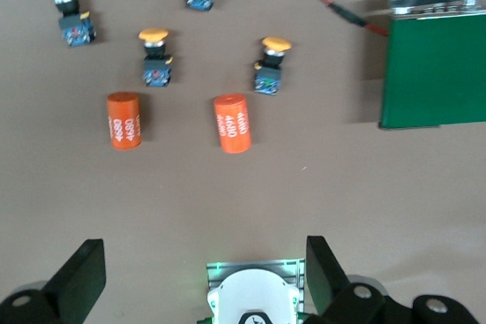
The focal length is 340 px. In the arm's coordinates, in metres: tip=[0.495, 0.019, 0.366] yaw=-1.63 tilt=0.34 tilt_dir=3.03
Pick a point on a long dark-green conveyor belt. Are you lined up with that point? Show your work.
Long dark-green conveyor belt: pixel (447, 72)
Spot straight below the gripper: (225, 53)
Error right in the picture ≈ 0.290 m
Error up in the picture ≈ -0.013 m
Picture right, in the arm's axes = (cos(yaw), sin(yaw)) = (cos(-1.63), sin(-1.63)) = (-0.059, -0.998)
Picture up, in the arm's axes = (-sin(yaw), cos(yaw)) = (0.998, -0.059)
Move = error right * picture right + error up * picture up = 0.290 * (-0.059, -0.998) + (-0.013) * (0.998, -0.059) = (-0.030, -0.289) m
Goal = tip + move = (0.495, 0.019) + (-0.030, -0.289) = (0.465, -0.270) m
Distance to move = sqrt((-0.030)^2 + (-0.289)^2) = 0.291 m
Lined up (within 0.02 m)? 0.291 >= 0.02, so no
